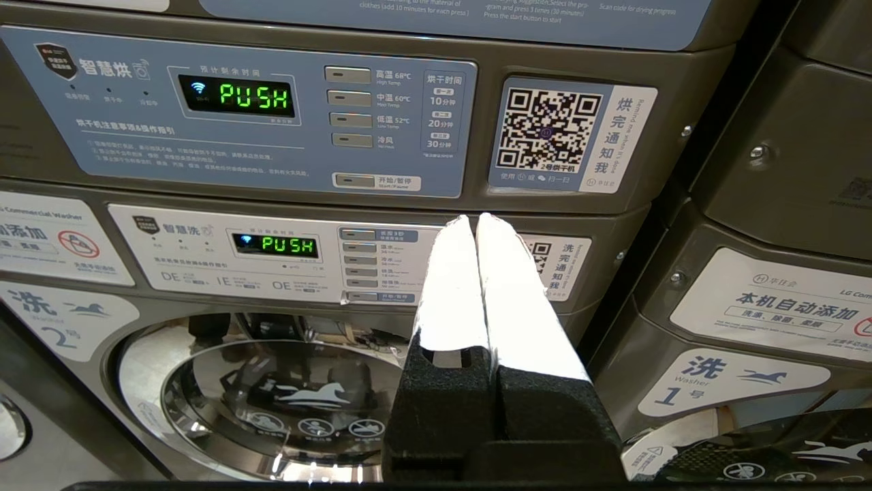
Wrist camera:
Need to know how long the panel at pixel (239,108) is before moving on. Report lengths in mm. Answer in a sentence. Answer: Measured along its longest side, the panel at pixel (239,108) is about 283 mm.
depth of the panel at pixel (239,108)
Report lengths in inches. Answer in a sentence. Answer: The camera sees the panel at pixel (239,108) at a depth of 11.4 in.
